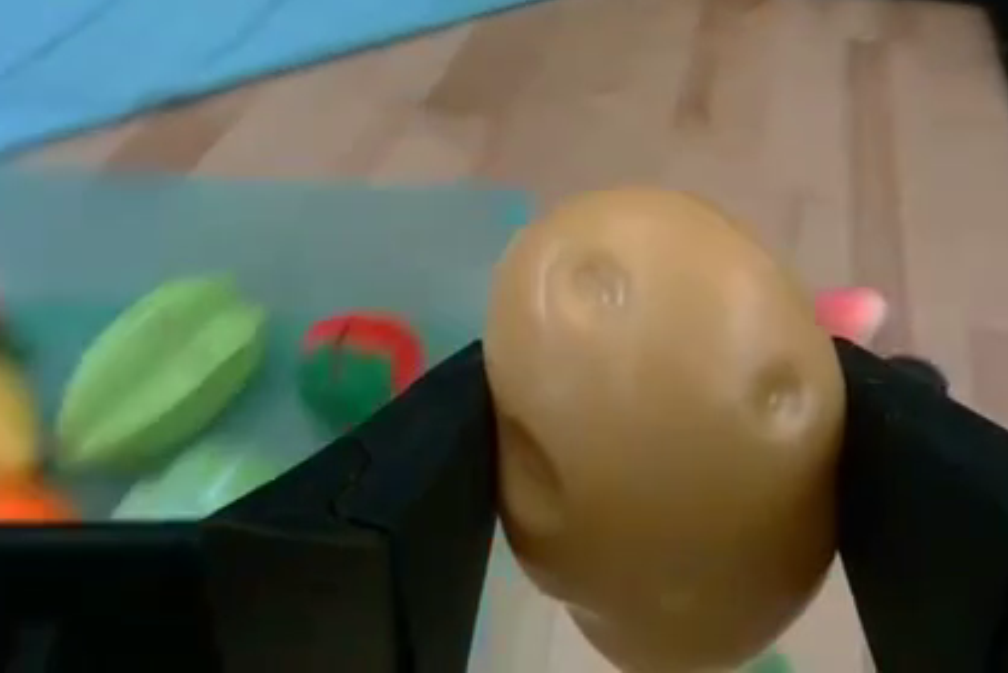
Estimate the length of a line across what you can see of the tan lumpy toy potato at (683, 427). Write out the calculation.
True size ≈ 3.8 cm
Endpoints: (501, 445), (842, 412)
Apparent size = √((842 - 501)² + (445 - 412)²) = 343 px
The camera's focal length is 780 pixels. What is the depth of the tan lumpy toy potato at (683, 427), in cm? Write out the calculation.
Depth = focal length · true size / apparent size = 780 · 3.8 / 343 = 8.6 cm
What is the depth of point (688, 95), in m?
0.449
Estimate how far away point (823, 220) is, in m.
0.374
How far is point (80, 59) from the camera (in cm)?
46.2
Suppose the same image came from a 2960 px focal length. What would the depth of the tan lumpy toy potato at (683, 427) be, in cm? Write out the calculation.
Depth = focal length · true size / apparent size = 2960 · 3.8 / 343 = 32.8 cm
